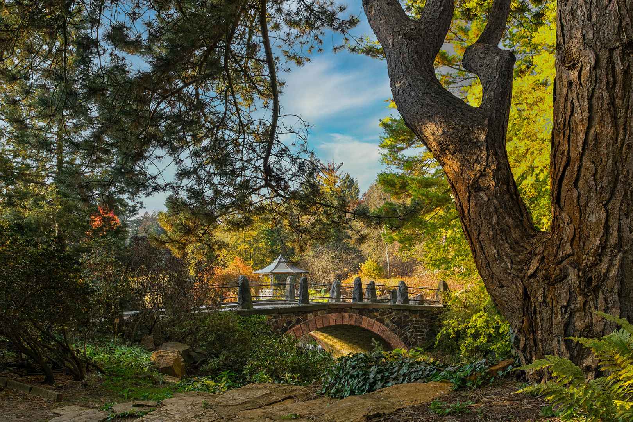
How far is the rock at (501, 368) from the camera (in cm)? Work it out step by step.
Endpoints: (487, 375), (513, 359)
True span ≈ 25.3 cm
Apparent span = √((513 - 487)² + (375 - 359)²) = 31 px
Focal length ≈ 400 px
Distance = focal length × true span / apparent span = 400 × 25.3 / 31 = 326.5 cm
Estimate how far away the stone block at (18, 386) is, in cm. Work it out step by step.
Endpoints: (6, 383), (31, 390)
True span ≈ 28.7 cm
Apparent span = √((31 - 6)² + (390 - 383)²) = 26 px
Distance = focal length × true span / apparent span = 400 × 28.7 / 26 = 441.5 cm
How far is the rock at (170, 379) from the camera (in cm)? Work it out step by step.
Endpoints: (160, 376), (179, 381)
True span ≈ 33.0 cm
Apparent span = √((179 - 160)² + (381 - 376)²) = 20 px
Distance = focal length × true span / apparent span = 400 × 33.0 / 20 = 660.0 cm
